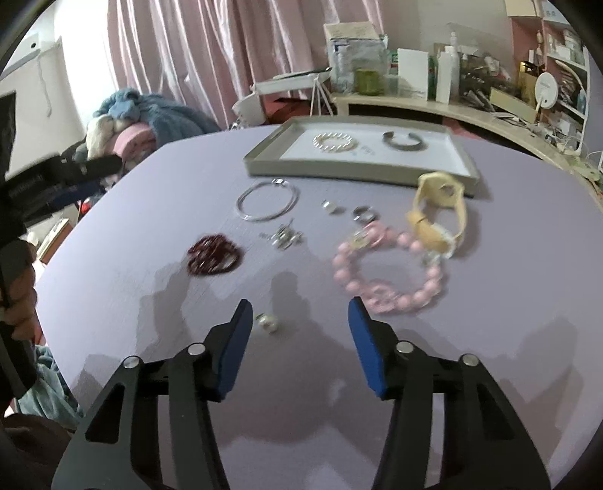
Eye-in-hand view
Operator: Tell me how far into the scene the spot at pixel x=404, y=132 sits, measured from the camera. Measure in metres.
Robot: 0.345 metres.
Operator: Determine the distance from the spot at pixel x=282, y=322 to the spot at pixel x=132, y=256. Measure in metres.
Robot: 0.218 metres.
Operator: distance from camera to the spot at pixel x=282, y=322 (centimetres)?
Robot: 15.7 centimetres.
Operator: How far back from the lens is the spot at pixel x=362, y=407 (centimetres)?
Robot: 10.9 centimetres.
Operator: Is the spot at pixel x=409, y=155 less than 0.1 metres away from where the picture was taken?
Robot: No.
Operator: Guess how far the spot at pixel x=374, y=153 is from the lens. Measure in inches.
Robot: 12.1 inches.
